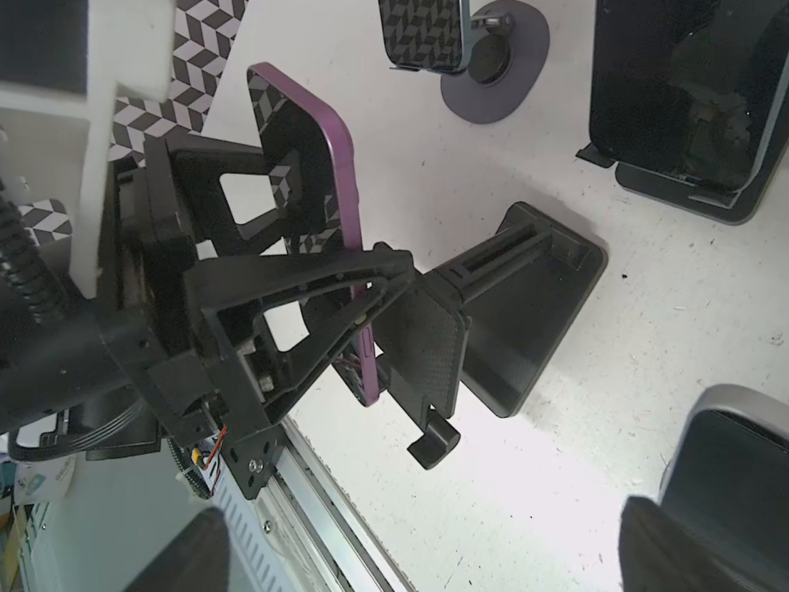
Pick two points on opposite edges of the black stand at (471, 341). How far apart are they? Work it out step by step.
Real span ≈ 13.9 cm
Opposite edges: (396, 400), (596, 245)
Apparent span = √((596 - 396)² + (400 - 245)²) = 253 px
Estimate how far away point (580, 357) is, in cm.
27.9
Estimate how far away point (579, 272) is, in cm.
27.8
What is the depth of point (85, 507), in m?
0.65
